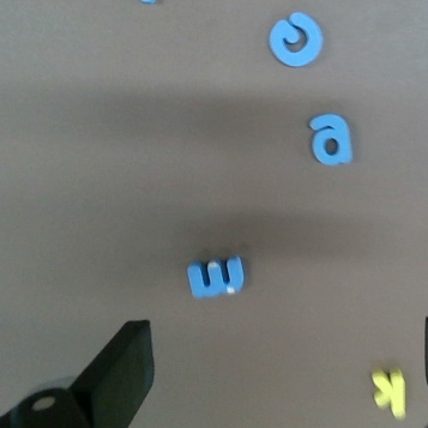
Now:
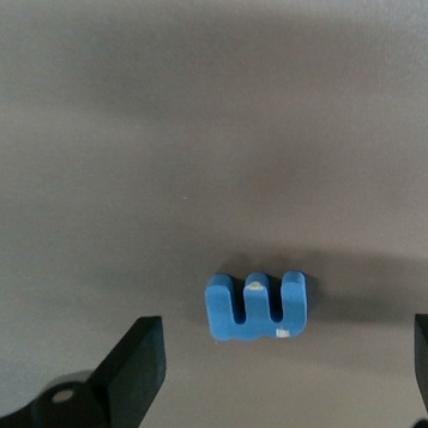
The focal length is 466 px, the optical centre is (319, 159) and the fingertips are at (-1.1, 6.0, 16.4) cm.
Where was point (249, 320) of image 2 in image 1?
[212, 284]
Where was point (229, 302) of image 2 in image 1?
[200, 274]
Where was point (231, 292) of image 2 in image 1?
[201, 268]
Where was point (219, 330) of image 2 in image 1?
[197, 292]
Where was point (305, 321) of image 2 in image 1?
[242, 281]
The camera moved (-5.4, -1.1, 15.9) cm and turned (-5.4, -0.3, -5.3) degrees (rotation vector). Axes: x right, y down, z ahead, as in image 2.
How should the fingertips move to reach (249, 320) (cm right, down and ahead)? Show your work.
In image 1: (212, 284)
Lens distortion: small
Without the rotation = (212, 284) rotated by (5.4, 0.3, 5.3) degrees = (208, 228)
Shift in y = 228 − 320 = -92 px
Pixels from centre = 228 − 159 = 69 px
Depth = (focal length × move down − pixels from centre × move ahead) ÷ shift = (466 × (-1.1) − 69 × 15.9) ÷ (-92) = (-512.6 − 1097.1) ÷ (-92) = -1609.7 ÷ (-92) = 17.5 cm
Right of the camera = (x − centre x) × depth ÷ focal length = (249 − 319) × 17.5 ÷ 466 = -2.6 cm
Down from the camera = (y − centre y) × depth ÷ focal length = (320 − 159) × 17.5 ÷ 466 = 6.0 cm
Offset = (right, down, depth) − fingertips = (-2.6, 6.0, 17.5) − (-1.1, 6.0, 16.4) = (-1.5, 0.0, 1.1) cm
Between the fingers? maybe
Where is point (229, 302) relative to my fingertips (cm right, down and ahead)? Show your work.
In image 1: (200, 274)
Lens distortion: small
Without the rotation = (200, 274) rotated by (5.4, 0.3, 5.3) degrees = (197, 217)
Shift in y = 217 − 302 = -85 px
Pixels from centre = 217 − 159 = 58 px
Depth = (focal length × move down − pixels from centre × move ahead) ÷ shift = (466 × (-1.1) − 58 × 15.9) ÷ (-85) = (-512.6 − 922.2) ÷ (-85) = -1434.8 ÷ (-85) = 16.9 cm
Right of the camera = (x − centre x) × depth ÷ focal length = (229 − 319) × 16.9 ÷ 466 = -3.3 cm
Down from the camera = (y − centre y) × depth ÷ focal length = (302 − 159) × 16.9 ÷ 466 = 5.2 cm
Offset = (right, down, depth) − fingertips = (-3.3, 5.2, 16.9) − (-1.1, 6.0, 16.4) = (-2.2, -0.8, 0.5) cm
Between the fingers? maybe
